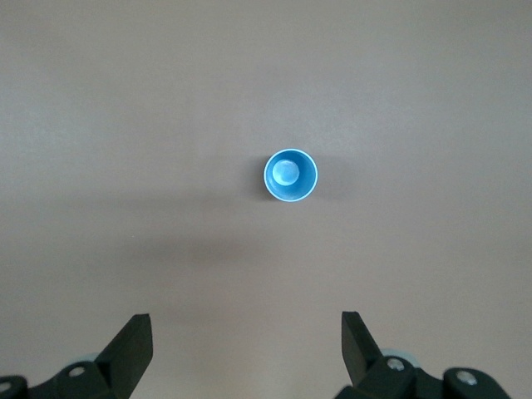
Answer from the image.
Query: move needed by the fingertips to reach the cup at pixel (291,175), gripper frame
Options: right 56 millimetres; up 56 millimetres; forward 419 millimetres | right 56 millimetres; down 56 millimetres; forward 419 millimetres | left 56 millimetres; up 56 millimetres; forward 419 millimetres | left 56 millimetres; down 56 millimetres; forward 419 millimetres
Result: right 56 millimetres; up 56 millimetres; forward 419 millimetres
